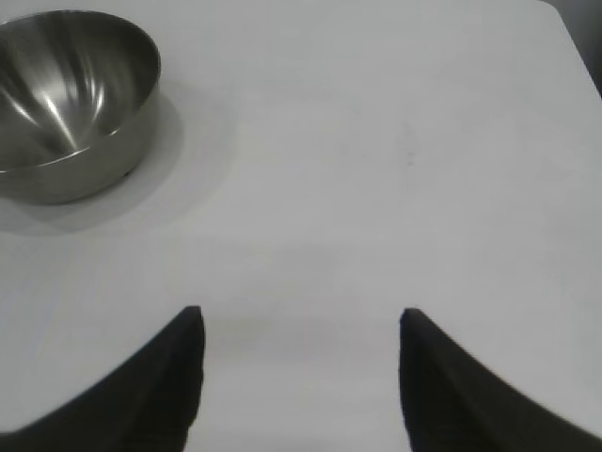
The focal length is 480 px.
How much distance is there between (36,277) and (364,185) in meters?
0.29

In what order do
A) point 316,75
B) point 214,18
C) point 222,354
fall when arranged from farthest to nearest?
point 214,18 > point 316,75 > point 222,354

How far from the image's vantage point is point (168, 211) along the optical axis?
0.44 m

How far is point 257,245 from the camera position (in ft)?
1.36

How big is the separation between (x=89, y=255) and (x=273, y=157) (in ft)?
0.62

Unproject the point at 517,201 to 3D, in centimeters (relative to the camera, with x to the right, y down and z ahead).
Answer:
(19.1, -1.2, 43.5)

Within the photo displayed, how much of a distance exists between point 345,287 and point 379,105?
0.747 ft

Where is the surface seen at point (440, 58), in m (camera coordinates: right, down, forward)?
(0.160, -0.184, 0.570)

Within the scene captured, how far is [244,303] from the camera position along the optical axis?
1.251 ft

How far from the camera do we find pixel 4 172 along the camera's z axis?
1.213ft

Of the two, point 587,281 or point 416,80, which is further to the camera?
point 416,80

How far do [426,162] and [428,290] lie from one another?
0.463 feet

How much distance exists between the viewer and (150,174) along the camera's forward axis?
18.53 inches

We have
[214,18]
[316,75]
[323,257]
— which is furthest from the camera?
[214,18]

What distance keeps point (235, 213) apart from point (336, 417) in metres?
0.20

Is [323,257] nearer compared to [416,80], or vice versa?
[323,257]

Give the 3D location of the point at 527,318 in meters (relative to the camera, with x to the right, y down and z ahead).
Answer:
(0.168, 0.078, 0.367)

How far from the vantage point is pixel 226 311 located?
37.8 centimetres

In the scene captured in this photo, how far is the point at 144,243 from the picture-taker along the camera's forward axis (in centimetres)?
42.1

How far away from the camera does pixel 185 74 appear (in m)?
0.57

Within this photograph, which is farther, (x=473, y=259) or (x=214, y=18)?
(x=214, y=18)

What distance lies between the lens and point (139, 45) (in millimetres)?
481

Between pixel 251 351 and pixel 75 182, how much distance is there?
0.21m
